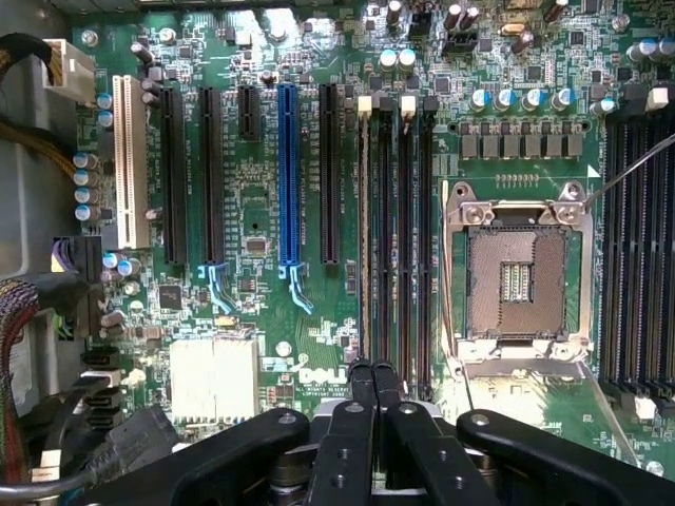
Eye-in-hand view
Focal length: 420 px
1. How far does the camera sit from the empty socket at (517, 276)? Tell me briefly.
Relative to the camera, the empty socket at (517, 276) sits at a depth of 21.3 cm.
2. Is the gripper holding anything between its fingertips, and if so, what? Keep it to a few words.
Nothing visible
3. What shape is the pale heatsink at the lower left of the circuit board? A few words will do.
Roughly square
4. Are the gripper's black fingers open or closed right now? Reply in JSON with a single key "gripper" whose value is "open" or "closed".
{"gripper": "closed"}
